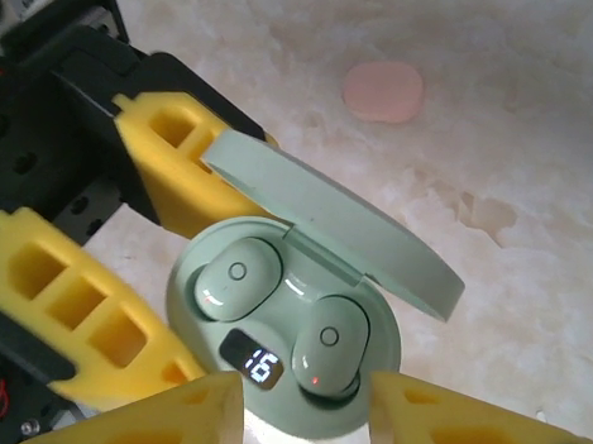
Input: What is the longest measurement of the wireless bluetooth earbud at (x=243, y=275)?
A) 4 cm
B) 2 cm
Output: B) 2 cm
